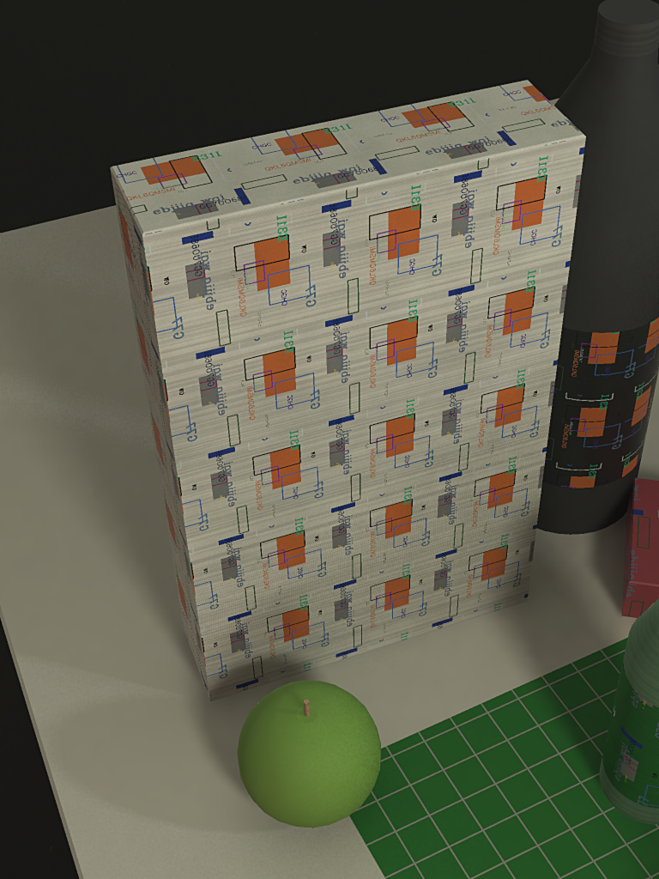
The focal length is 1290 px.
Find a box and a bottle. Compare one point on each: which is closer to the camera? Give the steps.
Box: at (352, 371), depth ≈ 57.5 cm
Bottle: at (608, 279), depth ≈ 64.9 cm
Comparison: 57.5 < 64.9
Closer: box
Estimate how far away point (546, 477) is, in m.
0.752
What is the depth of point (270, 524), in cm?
62.1
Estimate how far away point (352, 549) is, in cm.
65.5
